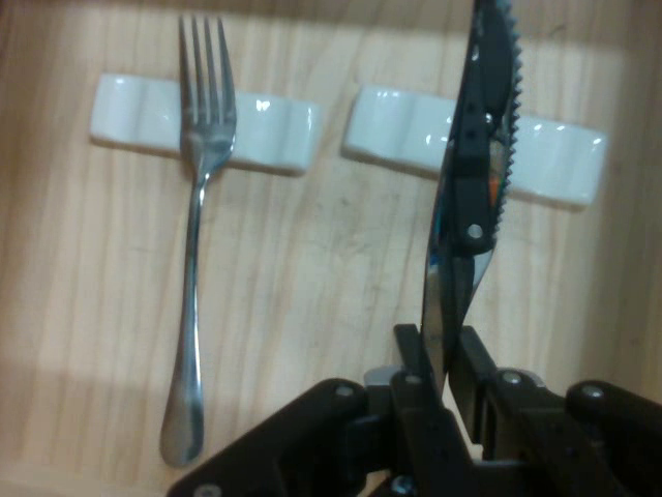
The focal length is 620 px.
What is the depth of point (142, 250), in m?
0.313
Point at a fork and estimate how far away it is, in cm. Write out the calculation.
Location: (191, 261)
Endpoints: (189, 464), (210, 24)
Apparent size = sqrt((210 - 189)**2 + (464 - 24)**2) = 441 px
True size ~ 21.5 cm
Distance = focal length * true size / apparent size = 620 * 21.5 / 441 = 30.2 cm
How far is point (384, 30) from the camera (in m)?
0.303
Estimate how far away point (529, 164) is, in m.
0.281
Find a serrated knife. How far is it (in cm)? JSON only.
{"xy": [478, 176], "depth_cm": 14.7}
